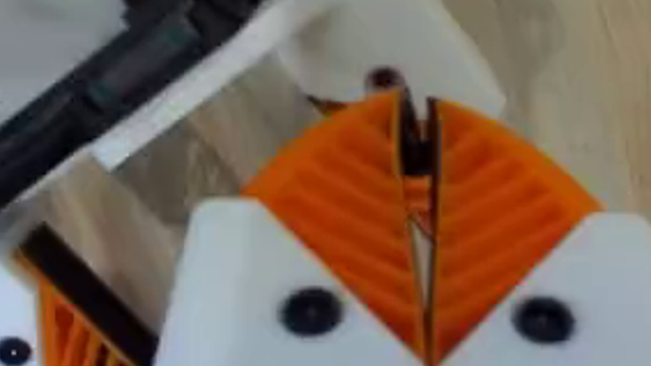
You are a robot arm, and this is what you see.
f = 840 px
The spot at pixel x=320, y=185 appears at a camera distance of 0.172 m.
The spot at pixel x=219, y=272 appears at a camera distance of 0.149 m.
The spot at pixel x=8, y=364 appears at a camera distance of 0.254 m.
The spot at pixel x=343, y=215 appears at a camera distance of 0.166 m.
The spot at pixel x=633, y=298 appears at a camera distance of 0.141 m.
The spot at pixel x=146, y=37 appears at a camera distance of 0.196 m.
